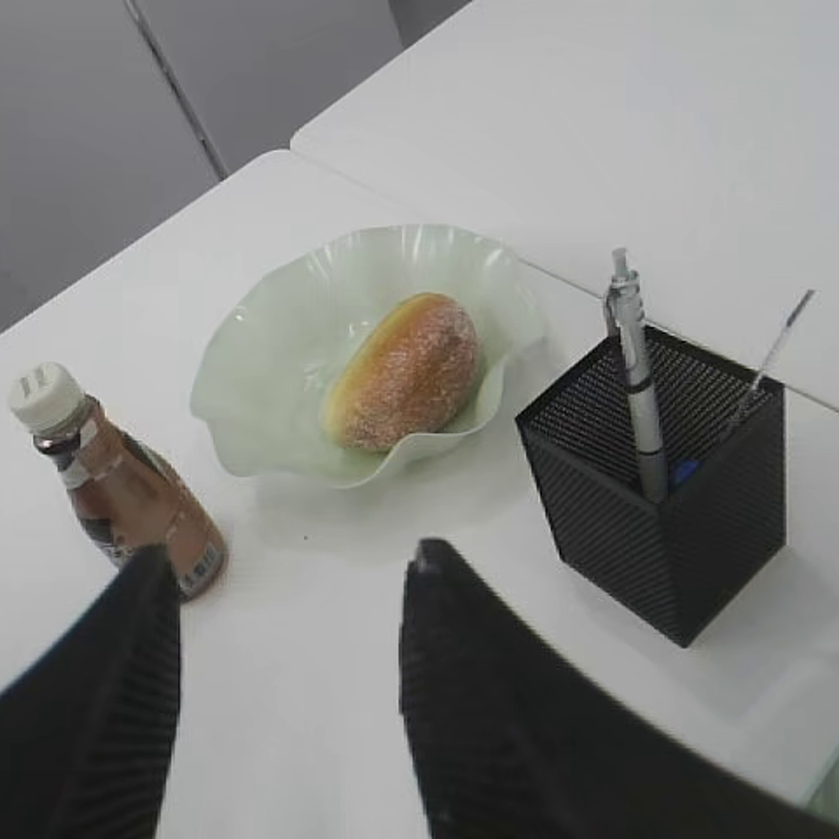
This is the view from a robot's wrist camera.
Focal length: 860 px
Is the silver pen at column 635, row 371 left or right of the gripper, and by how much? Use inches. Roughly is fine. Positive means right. 6
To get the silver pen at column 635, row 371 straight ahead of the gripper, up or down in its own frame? down
